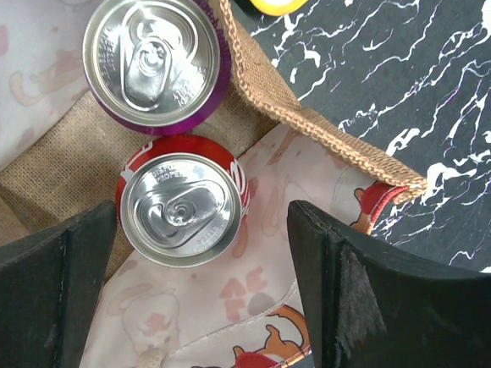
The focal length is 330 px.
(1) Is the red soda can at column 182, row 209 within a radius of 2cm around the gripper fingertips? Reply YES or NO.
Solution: YES.
